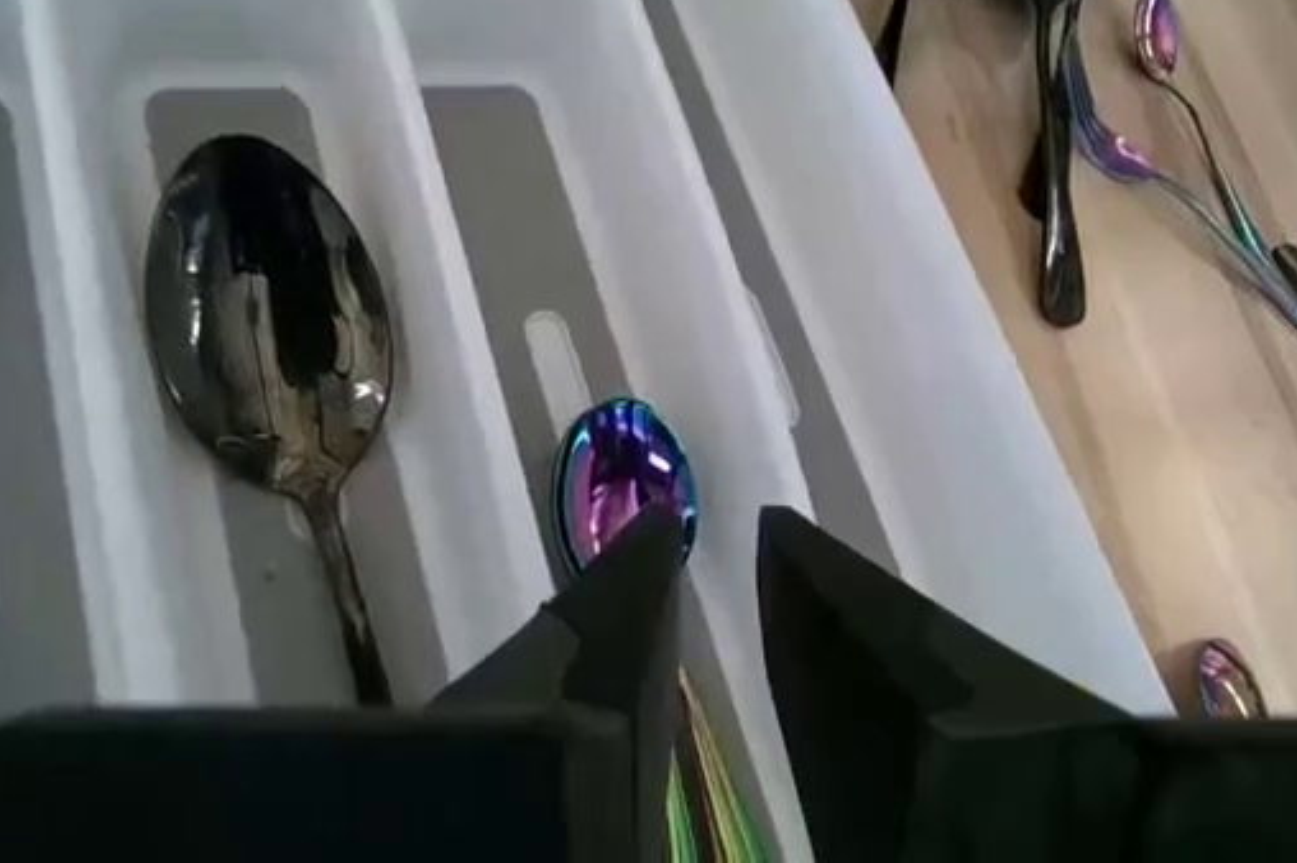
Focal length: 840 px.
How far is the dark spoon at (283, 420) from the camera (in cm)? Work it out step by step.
True span ≈ 3.6 cm
Edge pixels: (182, 420), (384, 420)
Span in the image = 384 - 182 = 202 px
Distance from the camera = focal length · true span / span in the image = 840 · 3.6 / 202 = 15.0 cm
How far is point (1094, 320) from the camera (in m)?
0.288
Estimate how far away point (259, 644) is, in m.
0.152
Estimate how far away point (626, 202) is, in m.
0.206
